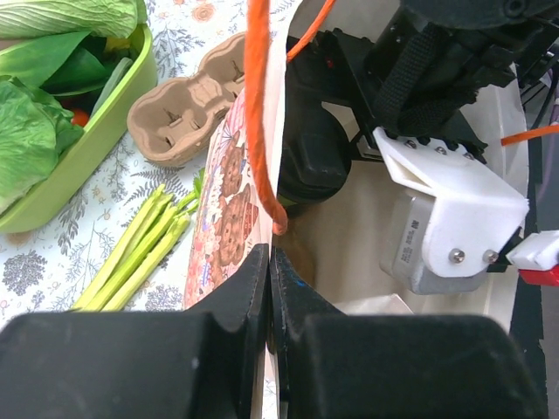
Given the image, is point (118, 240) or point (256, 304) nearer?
point (256, 304)

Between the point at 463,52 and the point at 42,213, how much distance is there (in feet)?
1.564

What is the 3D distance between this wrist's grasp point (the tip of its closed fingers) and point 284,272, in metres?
0.042

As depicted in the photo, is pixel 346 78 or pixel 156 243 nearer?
pixel 346 78

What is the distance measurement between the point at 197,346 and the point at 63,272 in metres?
0.494

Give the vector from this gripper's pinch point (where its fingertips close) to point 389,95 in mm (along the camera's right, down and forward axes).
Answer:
(53, -70, 1)

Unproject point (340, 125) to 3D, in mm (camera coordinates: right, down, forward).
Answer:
(36, -47, 185)

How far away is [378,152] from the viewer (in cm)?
16.2

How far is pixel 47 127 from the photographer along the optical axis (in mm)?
350

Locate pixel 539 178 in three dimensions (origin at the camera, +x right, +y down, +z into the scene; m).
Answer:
(0.320, -0.041, 0.406)

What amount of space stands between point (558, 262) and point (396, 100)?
0.290ft

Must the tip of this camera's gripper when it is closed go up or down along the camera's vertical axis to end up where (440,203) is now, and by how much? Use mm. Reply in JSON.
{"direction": "up", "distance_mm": 21}

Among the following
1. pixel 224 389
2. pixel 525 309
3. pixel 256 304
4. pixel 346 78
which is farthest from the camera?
pixel 525 309

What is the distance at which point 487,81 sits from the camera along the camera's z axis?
0.494ft

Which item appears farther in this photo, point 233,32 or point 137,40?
point 233,32

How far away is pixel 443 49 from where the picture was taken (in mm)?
145

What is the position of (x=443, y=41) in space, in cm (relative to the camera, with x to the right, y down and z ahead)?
(7.2, -7.2, 14.3)

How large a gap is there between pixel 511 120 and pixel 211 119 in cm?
30.5

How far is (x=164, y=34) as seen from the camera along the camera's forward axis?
543 millimetres

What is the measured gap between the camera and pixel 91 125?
40.8 cm

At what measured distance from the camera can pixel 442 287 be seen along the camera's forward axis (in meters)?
0.139

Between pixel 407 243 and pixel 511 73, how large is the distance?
90mm

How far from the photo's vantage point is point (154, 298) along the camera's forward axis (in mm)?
418

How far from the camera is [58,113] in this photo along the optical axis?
37.0 centimetres

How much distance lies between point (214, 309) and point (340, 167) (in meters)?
0.107

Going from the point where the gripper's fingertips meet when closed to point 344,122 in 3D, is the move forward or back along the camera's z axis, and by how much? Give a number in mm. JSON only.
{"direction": "forward", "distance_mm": 39}

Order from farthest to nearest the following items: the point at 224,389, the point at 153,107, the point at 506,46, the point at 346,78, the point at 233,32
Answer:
the point at 233,32 > the point at 153,107 > the point at 346,78 > the point at 506,46 > the point at 224,389
